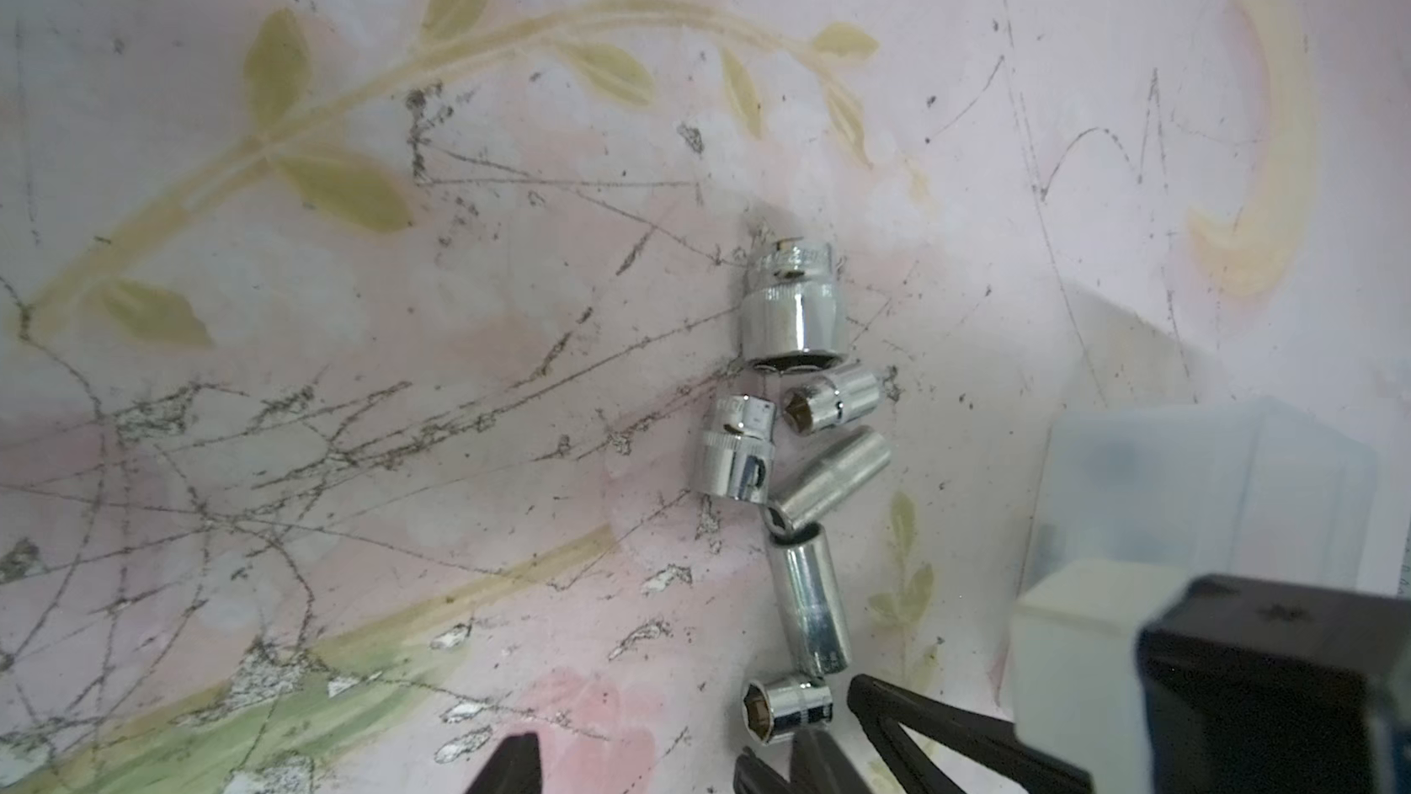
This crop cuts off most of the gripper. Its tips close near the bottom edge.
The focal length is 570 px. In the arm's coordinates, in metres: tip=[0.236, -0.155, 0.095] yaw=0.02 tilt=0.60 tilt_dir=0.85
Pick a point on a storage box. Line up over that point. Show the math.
Storage box: pixel (1179, 479)
Going straight down, the gripper lands at: (550, 616)
Offset right in the image ≈ 0.218 m
Offset up in the image ≈ 0.035 m
Image right, in the arm's axes = (cos(yaw), sin(yaw)) = (cos(0.02), sin(0.02)) = (1.000, 0.020)
Image up, in the arm's axes = (-sin(yaw), cos(yaw)) = (-0.020, 1.000)
Move = offset right × image right + offset up × image up = 0.218 × (1.000, 0.020) + 0.035 × (-0.020, 1.000) = (0.217, 0.039) m
New position = tip + move = (0.236, -0.155) + (0.217, 0.039) = (0.453, -0.116) m
Length of the move = √(0.217² + 0.039²) = 0.220 m
Lined up to begin with (within 0.02 m)? 0.220 ≥ 0.02, so no
